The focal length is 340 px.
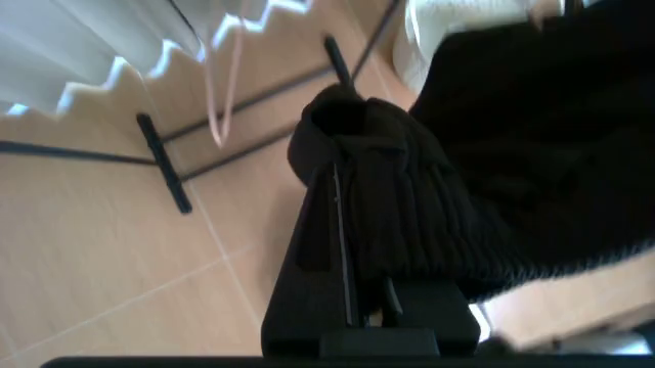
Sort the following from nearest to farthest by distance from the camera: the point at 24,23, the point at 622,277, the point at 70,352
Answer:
the point at 24,23 < the point at 70,352 < the point at 622,277

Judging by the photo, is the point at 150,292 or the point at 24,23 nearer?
the point at 24,23

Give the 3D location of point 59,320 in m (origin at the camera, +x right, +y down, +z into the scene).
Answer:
(-0.959, 0.497, 1.206)

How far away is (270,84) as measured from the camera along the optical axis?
1279 millimetres

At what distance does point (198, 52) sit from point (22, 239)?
0.933 m

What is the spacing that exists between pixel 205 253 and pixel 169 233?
0.151 meters

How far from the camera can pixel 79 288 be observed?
3.988 feet

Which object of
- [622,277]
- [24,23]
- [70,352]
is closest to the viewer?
[24,23]

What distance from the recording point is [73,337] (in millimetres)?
1208

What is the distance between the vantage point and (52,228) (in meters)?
1.212

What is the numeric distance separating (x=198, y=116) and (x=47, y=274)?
0.794 meters

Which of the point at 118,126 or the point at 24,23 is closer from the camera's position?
the point at 24,23

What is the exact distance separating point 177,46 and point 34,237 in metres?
0.873

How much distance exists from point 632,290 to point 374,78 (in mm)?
1462

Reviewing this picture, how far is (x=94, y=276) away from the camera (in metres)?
1.222

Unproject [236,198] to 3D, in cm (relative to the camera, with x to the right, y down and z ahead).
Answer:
(-32.9, 5.5, 127.5)

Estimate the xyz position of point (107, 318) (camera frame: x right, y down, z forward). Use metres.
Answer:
(-0.794, 0.496, 1.222)

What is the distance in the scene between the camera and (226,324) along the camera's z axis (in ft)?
4.132

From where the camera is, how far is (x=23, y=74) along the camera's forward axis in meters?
1.011

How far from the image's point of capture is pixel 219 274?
4.143 feet

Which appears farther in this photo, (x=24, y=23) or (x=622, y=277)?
(x=622, y=277)

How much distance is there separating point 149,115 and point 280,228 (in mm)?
647

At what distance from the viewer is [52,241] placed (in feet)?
3.973
